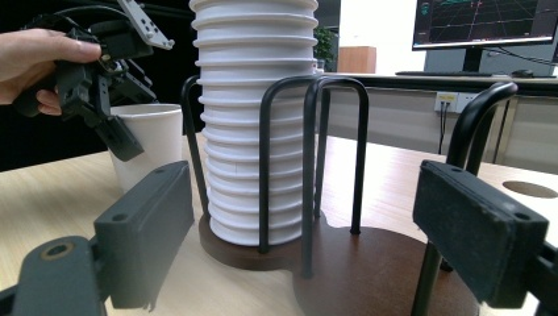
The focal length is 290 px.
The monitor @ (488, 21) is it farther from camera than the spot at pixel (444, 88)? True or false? true
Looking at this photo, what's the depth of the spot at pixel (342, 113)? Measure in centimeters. Estimated at 159.8 centimeters.
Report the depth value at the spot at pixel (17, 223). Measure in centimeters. Looks like 26.3 centimeters.
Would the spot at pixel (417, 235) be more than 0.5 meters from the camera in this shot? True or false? false
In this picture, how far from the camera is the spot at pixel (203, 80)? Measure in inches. The spot at pixel (203, 80) sits about 7.3 inches away.
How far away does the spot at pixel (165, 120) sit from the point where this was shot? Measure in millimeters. 291 millimeters.
